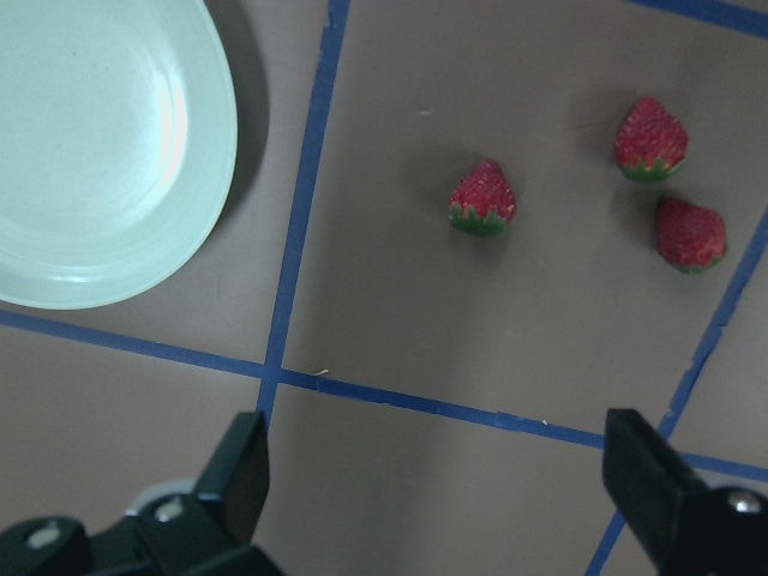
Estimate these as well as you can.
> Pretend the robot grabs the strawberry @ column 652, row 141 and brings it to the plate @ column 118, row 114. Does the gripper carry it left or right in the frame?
left
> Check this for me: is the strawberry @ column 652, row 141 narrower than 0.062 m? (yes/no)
yes
